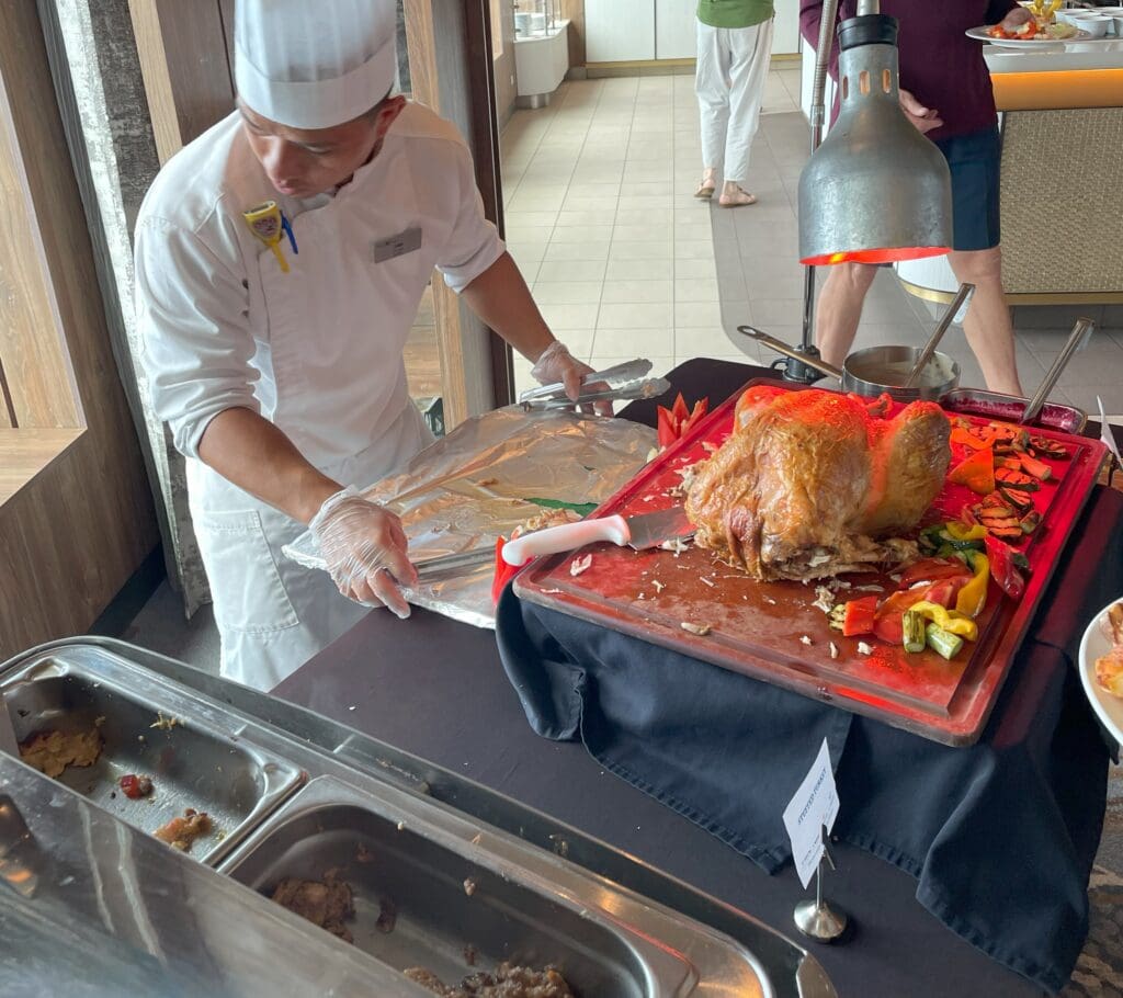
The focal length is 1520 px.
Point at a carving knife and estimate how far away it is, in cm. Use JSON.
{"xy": [602, 531], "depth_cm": 155.4}
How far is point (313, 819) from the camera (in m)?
1.18
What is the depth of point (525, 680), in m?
1.54
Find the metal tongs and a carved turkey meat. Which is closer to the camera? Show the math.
Metal tongs: at (600, 387), depth: about 210.0 cm
Carved turkey meat: at (819, 483), depth: about 146.8 cm
Comparison: 146.8 < 210.0
Closer to the camera: carved turkey meat
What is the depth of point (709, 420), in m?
1.82
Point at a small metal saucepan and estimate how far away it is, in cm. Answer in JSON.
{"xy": [878, 369], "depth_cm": 194.3}
